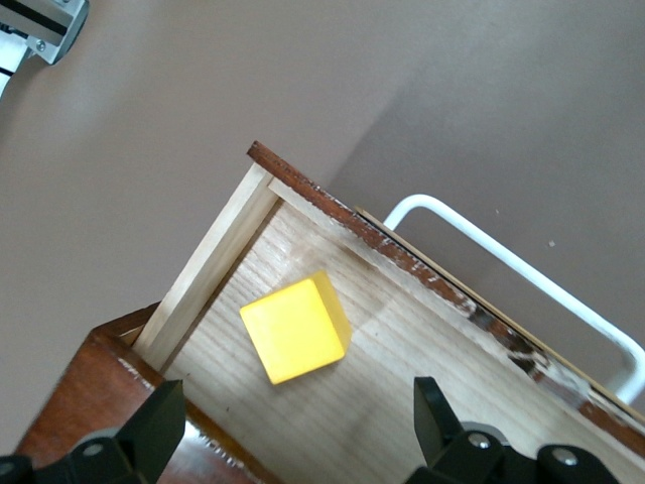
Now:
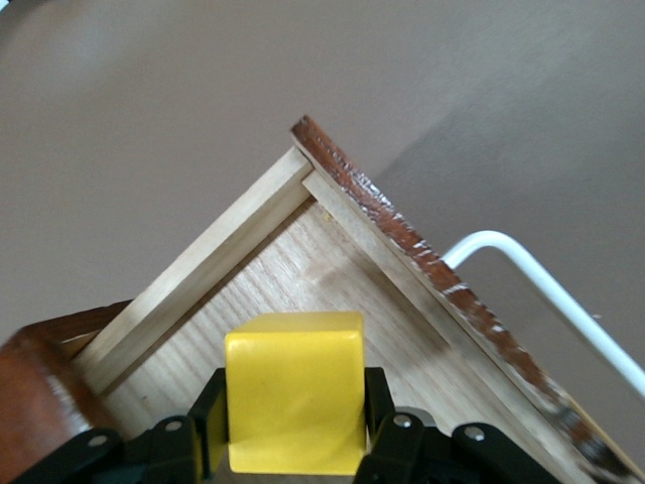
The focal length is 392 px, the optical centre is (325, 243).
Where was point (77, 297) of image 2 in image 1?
[119, 313]
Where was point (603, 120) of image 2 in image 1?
[527, 74]
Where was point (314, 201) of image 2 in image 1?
[282, 198]
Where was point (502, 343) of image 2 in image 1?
[423, 276]
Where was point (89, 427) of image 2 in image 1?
[155, 387]
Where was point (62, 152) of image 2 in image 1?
[81, 195]
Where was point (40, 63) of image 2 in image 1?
[46, 123]
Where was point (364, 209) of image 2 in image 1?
[310, 200]
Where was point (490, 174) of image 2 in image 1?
[440, 141]
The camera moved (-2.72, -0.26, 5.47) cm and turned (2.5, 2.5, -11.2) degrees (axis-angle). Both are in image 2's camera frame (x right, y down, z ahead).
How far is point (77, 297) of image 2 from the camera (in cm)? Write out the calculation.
In image 1: (119, 313)
Lens distortion: small
Without the rotation = (119, 313) rotated by (-2.5, -2.5, 11.2) degrees = (83, 288)
Disparity in y = 288 − 297 = -9 px, too small to triangulate
Estimated depth ≈ 36.6 cm
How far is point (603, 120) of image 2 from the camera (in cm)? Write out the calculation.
In image 1: (527, 74)
Lens distortion: small
Without the rotation = (527, 74) rotated by (-2.5, -2.5, 11.2) degrees = (529, 136)
Disparity in x = 529 − 603 = -74 px
Pixels from centre = 529 − 325 = 204 px
Depth = (focal length × move right − pixels from centre × move ahead) / disparity = (392 × (-2.72) − 204 × 5.47) / (-74) = (-1066.24 − 1115.88) / (-74) = -2182.12 / (-74) = 29.5 cm
